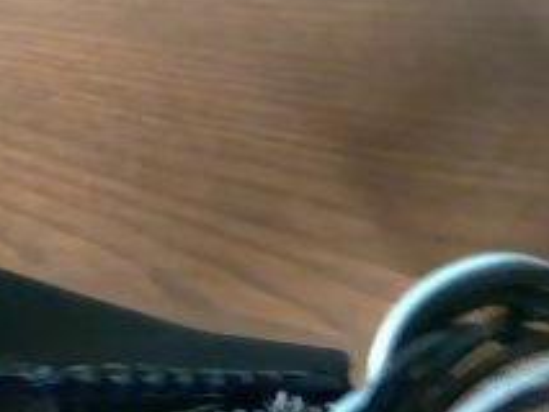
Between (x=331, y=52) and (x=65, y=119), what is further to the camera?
(x=65, y=119)

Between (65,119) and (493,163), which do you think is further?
(65,119)

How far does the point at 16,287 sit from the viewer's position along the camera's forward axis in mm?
144

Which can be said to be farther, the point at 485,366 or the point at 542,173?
the point at 542,173

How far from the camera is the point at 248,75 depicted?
16.99 inches

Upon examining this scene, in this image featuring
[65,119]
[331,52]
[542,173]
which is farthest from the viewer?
[65,119]

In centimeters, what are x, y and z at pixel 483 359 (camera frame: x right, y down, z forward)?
(4.1, 3.0, 17.0)

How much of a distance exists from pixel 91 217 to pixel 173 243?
0.052m

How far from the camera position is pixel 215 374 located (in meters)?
0.156

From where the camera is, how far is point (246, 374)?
15.9 centimetres

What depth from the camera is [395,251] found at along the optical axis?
0.379 metres

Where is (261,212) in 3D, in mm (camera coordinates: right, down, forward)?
(-7, 3, 405)

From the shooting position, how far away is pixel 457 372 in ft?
0.553

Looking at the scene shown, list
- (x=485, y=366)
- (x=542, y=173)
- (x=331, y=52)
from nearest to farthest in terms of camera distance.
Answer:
(x=485, y=366)
(x=542, y=173)
(x=331, y=52)

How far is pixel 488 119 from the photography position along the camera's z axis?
1.257 ft

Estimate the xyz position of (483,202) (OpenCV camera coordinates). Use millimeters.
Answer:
(90, -2, 372)

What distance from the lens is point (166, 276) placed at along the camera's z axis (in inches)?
16.20

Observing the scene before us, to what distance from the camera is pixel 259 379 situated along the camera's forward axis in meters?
0.161

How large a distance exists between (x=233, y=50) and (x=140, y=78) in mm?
55

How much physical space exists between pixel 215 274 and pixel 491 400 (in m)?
0.251

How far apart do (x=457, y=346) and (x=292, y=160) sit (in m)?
0.248

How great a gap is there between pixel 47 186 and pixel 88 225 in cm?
3.8
